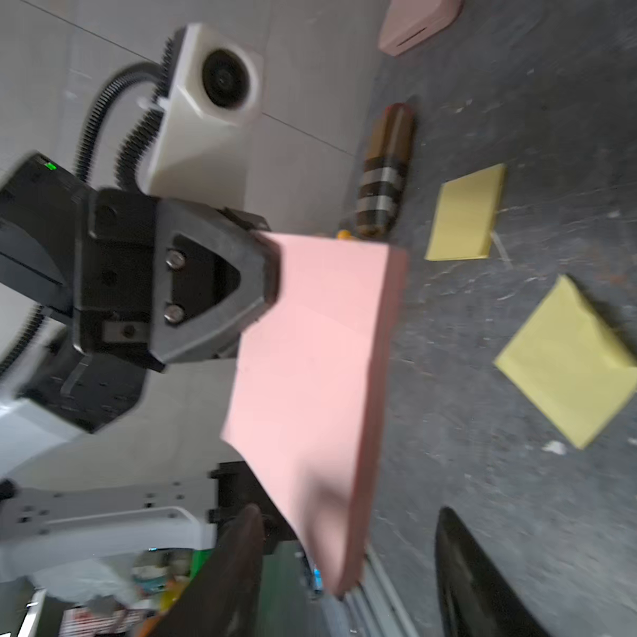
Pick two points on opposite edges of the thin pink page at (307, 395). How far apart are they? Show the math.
Physical size ≈ 7.5 cm
Edges: (289, 523), (330, 239)
Size in the image = sqrt((330 - 289)^2 + (523 - 239)^2) = 287 px
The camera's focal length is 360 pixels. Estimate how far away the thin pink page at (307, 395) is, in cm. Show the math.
Distance from the camera = focal length * physical size / size in the image = 360 * 7.5 / 287 = 9.4 cm
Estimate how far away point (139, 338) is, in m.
0.17
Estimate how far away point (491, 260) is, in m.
0.30
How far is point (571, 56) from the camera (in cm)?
26.8
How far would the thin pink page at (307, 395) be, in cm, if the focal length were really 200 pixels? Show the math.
Distance from the camera = focal length * physical size / size in the image = 200 * 7.5 / 287 = 5.2 cm
